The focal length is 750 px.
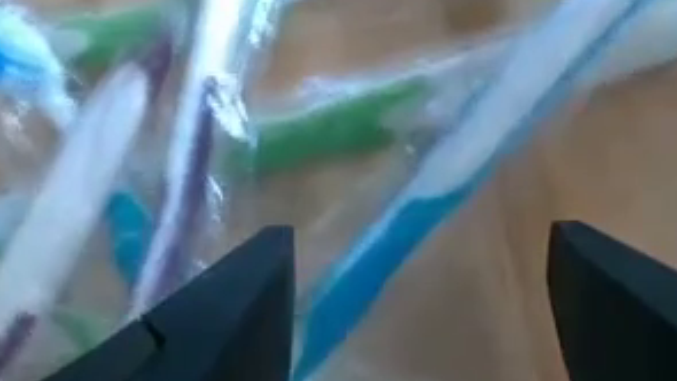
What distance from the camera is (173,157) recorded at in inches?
5.45

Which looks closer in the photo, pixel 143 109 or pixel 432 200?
pixel 432 200

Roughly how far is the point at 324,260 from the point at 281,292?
0.046m

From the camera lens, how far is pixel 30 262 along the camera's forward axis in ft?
0.464

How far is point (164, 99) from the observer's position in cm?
14.9

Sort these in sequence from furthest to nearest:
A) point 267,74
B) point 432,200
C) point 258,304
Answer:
1. point 267,74
2. point 432,200
3. point 258,304

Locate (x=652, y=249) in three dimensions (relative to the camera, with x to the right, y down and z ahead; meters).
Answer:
(0.049, 0.009, 0.115)

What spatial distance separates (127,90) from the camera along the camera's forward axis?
147 millimetres

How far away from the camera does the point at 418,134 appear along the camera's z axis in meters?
0.138

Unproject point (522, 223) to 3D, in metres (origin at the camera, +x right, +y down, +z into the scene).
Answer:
(0.031, 0.005, 0.126)

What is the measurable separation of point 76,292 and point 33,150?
0.054m

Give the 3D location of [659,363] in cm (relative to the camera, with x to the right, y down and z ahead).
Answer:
(3.3, 1.7, 7.6)

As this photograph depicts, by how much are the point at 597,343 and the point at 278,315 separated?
0.039 meters

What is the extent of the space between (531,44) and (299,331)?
5.9 cm

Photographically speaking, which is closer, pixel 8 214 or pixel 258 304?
pixel 258 304

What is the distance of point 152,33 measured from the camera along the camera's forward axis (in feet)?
0.579

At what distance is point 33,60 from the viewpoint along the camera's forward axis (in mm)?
168

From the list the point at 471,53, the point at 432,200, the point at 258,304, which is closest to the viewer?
the point at 258,304

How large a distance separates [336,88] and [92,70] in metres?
0.067

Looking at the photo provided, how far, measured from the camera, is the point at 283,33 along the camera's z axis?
0.163 meters

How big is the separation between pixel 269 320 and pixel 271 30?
0.298 ft

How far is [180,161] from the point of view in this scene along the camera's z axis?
0.451 feet

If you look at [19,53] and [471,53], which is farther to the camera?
[19,53]
